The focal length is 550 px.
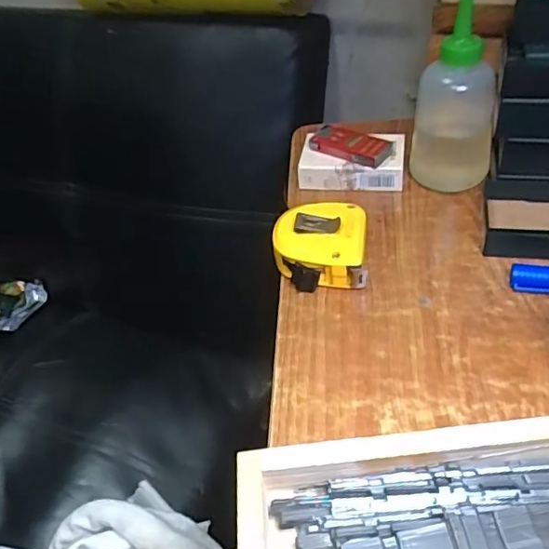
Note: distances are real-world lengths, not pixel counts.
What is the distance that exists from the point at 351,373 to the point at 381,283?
0.084m

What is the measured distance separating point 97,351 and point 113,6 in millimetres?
492

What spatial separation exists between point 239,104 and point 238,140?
2.46 inches

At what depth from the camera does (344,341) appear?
0.357 meters

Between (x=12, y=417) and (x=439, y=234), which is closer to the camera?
(x=439, y=234)

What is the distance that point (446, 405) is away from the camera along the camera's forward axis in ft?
1.032

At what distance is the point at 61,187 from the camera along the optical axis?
0.861 meters

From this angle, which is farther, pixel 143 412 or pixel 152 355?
pixel 152 355

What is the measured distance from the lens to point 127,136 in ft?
2.853

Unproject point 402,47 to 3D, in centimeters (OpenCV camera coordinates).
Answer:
(16.3, -28.8, 70.7)

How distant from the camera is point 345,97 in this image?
78.0 cm

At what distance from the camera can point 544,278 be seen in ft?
1.181

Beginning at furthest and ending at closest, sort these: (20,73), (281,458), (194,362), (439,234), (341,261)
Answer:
(20,73) > (194,362) > (439,234) > (341,261) > (281,458)

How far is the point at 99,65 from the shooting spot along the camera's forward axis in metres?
0.843

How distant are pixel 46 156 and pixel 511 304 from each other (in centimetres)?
82.9

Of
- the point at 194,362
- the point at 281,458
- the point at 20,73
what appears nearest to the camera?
the point at 281,458

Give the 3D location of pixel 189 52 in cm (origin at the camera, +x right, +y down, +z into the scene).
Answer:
(-11.2, -29.2, 74.6)

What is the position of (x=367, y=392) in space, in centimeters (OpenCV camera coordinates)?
(5.6, 7.1, 32.8)

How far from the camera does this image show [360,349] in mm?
350

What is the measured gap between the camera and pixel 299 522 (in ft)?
0.859

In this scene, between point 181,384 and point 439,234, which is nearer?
point 439,234

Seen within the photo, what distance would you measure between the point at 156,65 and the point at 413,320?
1.943ft

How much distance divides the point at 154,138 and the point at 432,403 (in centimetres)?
66.2
